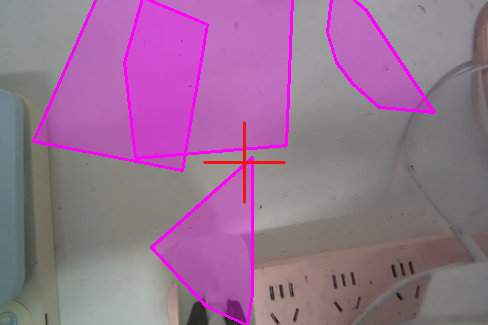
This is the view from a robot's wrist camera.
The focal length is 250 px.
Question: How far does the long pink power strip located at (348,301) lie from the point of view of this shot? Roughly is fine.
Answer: 6 inches

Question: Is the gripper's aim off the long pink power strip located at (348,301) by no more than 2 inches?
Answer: no

